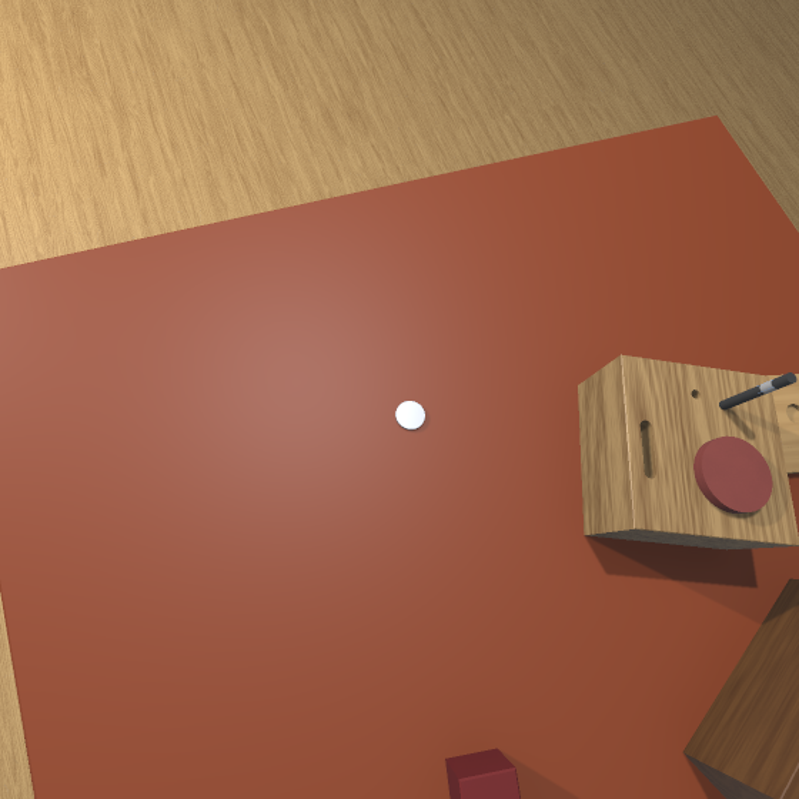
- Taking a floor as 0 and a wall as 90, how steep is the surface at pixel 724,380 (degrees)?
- About 0°
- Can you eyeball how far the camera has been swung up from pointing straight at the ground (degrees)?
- About 21°
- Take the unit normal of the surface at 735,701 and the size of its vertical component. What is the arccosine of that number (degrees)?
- About 90°
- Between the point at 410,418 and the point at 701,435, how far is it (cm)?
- About 17 cm
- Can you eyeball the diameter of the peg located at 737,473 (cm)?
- About 4 cm
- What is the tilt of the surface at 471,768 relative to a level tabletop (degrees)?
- About 90°
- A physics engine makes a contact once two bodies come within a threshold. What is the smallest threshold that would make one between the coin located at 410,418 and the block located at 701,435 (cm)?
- About 11 cm
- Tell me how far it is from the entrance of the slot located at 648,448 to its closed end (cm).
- About 1 cm
